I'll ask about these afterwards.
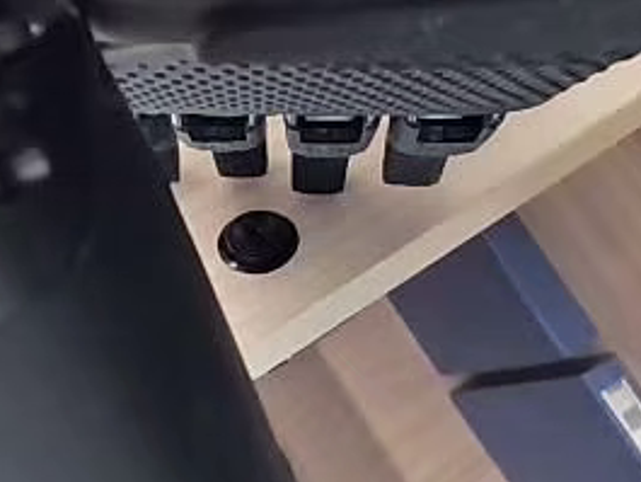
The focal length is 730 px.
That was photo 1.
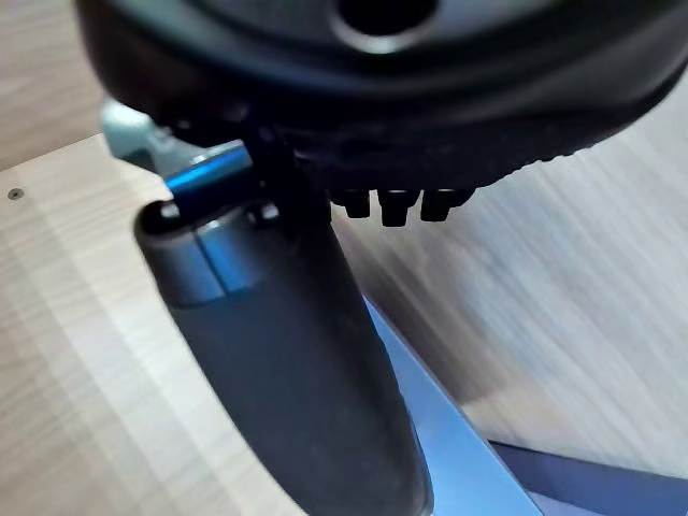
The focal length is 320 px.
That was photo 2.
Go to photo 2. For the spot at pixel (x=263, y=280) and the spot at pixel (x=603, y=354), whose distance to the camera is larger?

The spot at pixel (x=603, y=354)

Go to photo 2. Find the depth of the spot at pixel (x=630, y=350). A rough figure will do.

Approximately 17 cm

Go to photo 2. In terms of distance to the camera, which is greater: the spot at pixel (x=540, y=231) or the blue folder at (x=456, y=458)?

The blue folder at (x=456, y=458)

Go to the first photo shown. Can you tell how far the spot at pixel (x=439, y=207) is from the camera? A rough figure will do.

Approximately 16 cm

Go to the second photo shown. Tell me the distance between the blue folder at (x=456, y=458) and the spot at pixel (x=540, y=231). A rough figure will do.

Approximately 14 cm

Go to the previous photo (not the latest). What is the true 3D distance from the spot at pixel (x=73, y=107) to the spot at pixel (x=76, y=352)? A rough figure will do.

Approximately 2 cm

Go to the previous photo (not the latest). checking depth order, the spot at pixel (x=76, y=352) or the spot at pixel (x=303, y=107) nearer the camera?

The spot at pixel (x=76, y=352)

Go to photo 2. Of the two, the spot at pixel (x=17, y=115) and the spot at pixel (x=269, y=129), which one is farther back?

The spot at pixel (x=17, y=115)

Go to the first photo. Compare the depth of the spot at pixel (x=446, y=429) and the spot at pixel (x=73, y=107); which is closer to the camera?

The spot at pixel (x=73, y=107)

